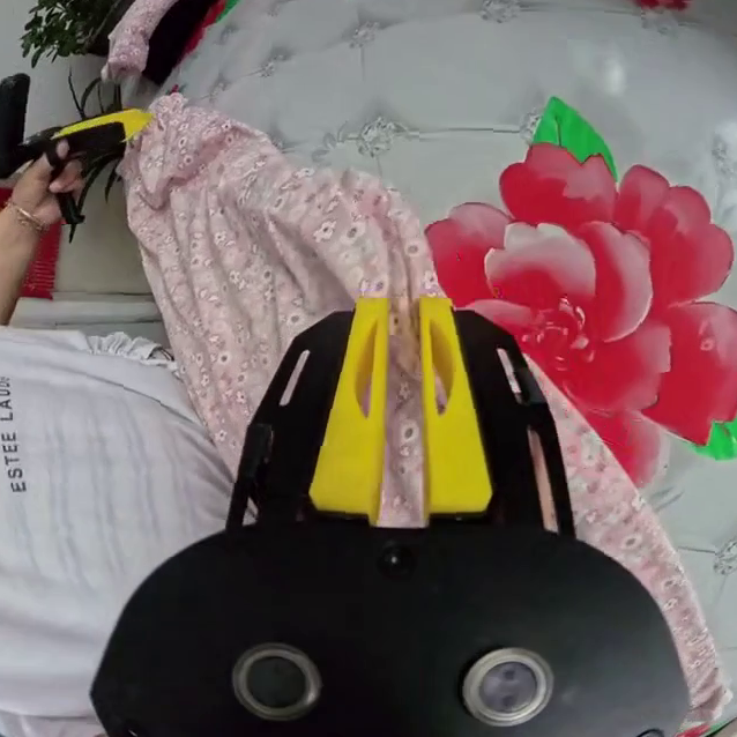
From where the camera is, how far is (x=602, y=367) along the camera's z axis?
13.0cm

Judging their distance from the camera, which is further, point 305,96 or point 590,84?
point 305,96

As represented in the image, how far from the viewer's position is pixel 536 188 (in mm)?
135

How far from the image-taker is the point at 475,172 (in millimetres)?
151

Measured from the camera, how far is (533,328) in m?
0.146

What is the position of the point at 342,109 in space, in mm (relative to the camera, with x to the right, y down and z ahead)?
(-22, -191, 191)

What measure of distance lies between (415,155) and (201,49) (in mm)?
472

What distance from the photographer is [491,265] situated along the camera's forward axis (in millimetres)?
154

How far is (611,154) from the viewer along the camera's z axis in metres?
0.110

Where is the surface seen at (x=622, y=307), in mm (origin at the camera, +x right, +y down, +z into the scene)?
(119, -24, 122)

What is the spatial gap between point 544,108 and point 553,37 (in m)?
0.058

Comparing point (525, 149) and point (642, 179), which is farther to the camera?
point (525, 149)

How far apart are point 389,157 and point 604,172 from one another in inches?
5.11

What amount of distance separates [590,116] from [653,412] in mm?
156

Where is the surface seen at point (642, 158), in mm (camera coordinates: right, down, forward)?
(138, -98, 101)

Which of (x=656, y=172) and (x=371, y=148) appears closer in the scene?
(x=656, y=172)

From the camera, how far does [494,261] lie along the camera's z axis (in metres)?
0.153

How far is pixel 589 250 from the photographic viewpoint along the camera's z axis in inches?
4.96

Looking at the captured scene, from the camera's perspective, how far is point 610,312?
0.410 feet

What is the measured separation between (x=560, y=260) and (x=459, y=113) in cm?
10.8

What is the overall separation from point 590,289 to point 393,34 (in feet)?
0.767
